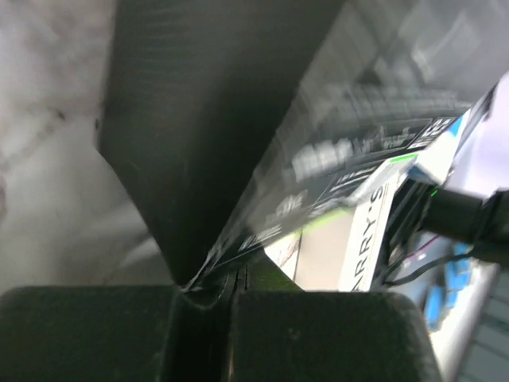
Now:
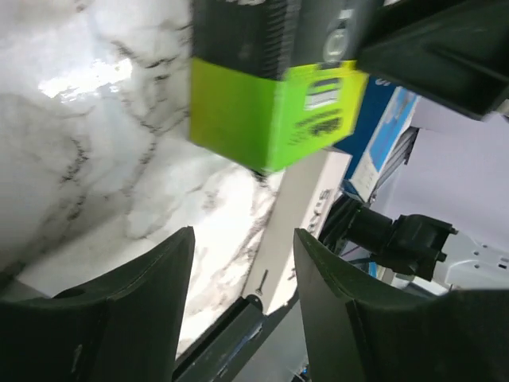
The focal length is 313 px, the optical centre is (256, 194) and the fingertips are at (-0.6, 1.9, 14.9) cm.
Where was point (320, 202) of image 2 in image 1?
[372, 206]
